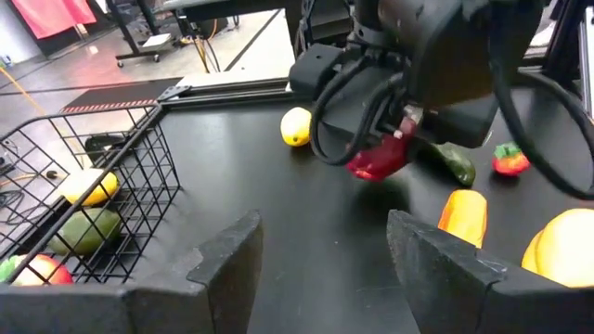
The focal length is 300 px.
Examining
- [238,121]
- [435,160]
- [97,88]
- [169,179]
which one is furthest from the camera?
[97,88]

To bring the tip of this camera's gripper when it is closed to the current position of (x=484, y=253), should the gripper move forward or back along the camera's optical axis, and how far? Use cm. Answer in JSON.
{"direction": "back", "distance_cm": 3.8}

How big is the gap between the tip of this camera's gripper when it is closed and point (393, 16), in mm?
120

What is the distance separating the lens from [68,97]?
128.20 inches

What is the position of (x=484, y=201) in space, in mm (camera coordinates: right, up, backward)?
(176, -30, -284)

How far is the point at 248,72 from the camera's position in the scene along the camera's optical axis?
0.705 m

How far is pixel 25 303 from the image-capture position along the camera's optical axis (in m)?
0.035

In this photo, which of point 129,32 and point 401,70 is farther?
point 129,32

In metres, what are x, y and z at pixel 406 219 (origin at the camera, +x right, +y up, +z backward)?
(0.034, -0.016, -0.095)

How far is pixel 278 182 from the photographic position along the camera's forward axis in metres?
0.406

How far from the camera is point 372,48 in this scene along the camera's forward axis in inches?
8.84

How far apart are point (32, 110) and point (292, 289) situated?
4.038 m

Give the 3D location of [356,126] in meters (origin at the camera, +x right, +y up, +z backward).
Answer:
(0.041, 0.031, -0.216)

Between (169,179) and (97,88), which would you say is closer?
(169,179)

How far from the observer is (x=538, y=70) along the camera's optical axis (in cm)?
47.0

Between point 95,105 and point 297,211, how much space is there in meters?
3.385

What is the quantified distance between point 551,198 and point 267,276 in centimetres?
30.5

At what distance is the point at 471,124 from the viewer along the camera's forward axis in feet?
0.738

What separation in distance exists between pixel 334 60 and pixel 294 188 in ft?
0.563

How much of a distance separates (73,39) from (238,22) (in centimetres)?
275.0

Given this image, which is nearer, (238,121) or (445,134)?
(445,134)

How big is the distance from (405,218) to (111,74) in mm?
4350

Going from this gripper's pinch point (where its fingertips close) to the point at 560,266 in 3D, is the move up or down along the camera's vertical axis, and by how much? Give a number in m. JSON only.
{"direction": "down", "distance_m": 0.047}

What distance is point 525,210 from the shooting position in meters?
0.305

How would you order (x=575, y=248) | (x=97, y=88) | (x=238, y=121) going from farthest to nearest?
(x=97, y=88), (x=238, y=121), (x=575, y=248)

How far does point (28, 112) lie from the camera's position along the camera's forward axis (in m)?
3.103

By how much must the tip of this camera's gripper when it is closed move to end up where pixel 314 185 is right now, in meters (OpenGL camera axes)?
(0.009, -0.001, -0.279)
